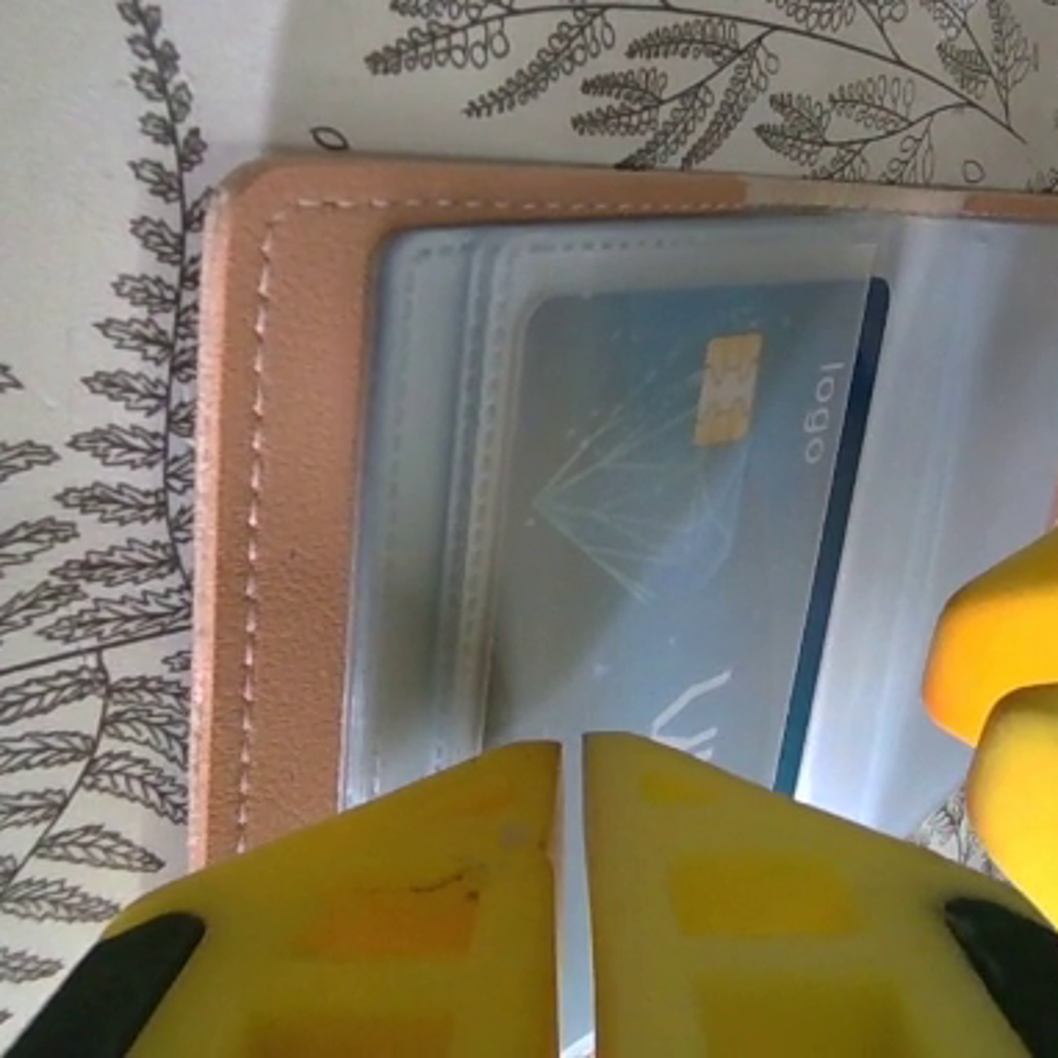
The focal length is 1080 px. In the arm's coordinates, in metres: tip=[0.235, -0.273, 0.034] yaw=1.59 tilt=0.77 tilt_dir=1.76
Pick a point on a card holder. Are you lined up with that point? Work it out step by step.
Card holder: pixel (314, 400)
Spot straight below the gripper: (491, 731)
Offset right in the picture ~ -0.012 m
Offset up in the picture ~ 0.036 m
Picture right, in the arm's axes = (cos(yaw), sin(yaw)) = (cos(1.59), sin(1.59)) = (-0.019, 1.000)
Picture up, in the arm's axes = (-sin(yaw), cos(yaw)) = (-1.000, -0.019)
Move = offset right * picture right + offset up * picture up = -0.012 * (-0.019, 1.000) + 0.036 * (-1.000, -0.019) = (-0.036, -0.013) m
Goal = tip + move = (0.235, -0.273) + (-0.036, -0.013) = (0.199, -0.286) m
Length of the move = sqrt((-0.036)**2 + (-0.013)**2) = 0.038 m
Lined up (within 0.02 m)? 0.038 >= 0.02, so no
